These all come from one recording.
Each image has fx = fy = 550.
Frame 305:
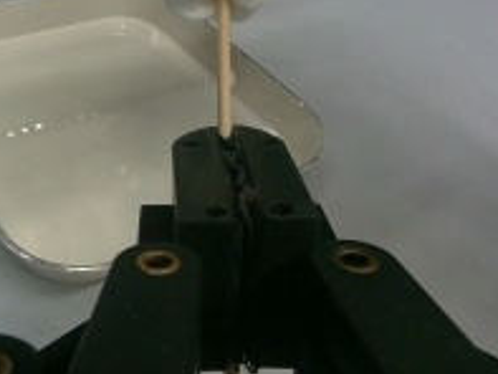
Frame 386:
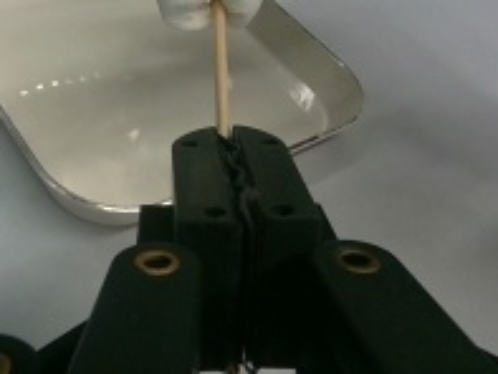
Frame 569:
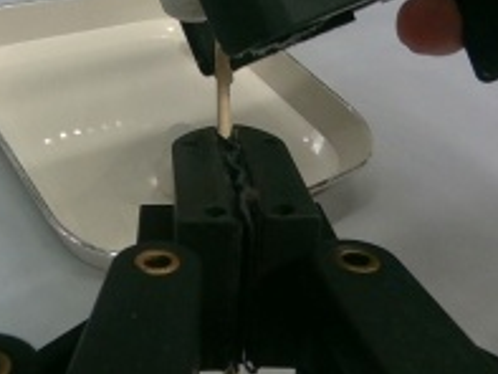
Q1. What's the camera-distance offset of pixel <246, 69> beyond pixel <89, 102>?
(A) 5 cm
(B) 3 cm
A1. A

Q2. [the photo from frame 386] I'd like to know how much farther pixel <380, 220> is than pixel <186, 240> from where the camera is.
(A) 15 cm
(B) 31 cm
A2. A

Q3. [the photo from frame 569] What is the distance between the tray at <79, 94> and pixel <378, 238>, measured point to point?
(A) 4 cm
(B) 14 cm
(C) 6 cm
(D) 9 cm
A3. B

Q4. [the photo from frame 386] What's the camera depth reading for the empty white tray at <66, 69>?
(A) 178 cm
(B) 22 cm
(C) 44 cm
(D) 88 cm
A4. B

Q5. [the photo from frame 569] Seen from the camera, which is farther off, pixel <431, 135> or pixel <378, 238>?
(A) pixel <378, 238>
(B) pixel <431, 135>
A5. B

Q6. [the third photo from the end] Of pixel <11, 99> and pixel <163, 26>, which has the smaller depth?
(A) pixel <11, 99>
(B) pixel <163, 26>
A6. A

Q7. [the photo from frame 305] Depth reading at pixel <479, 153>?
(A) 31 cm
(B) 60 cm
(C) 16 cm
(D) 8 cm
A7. A

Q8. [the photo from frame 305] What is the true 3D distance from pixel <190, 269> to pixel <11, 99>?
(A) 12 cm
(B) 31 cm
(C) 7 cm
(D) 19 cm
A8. D

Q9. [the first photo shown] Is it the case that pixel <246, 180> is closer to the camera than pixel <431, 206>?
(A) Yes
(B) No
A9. A

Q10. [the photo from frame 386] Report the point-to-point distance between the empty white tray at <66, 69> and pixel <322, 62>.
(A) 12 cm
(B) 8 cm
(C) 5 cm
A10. A

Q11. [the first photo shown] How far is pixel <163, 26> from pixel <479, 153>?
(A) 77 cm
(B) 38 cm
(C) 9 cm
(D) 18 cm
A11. D

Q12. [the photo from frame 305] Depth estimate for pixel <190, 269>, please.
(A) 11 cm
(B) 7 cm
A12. B

